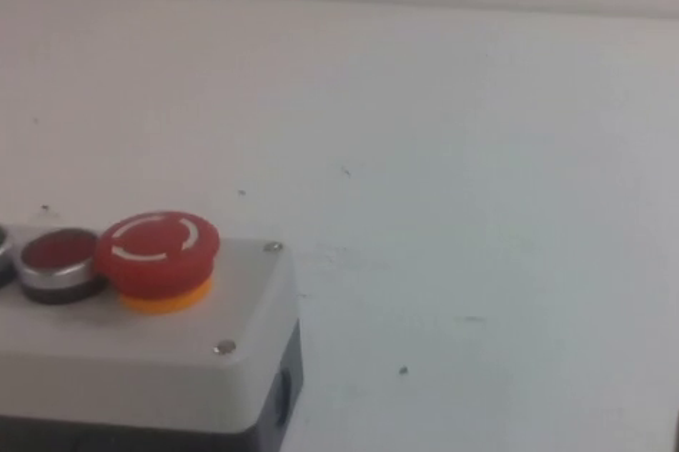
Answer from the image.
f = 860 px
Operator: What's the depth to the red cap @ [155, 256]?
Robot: Estimated at 10.5 inches.
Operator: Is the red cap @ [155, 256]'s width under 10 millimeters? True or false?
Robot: false
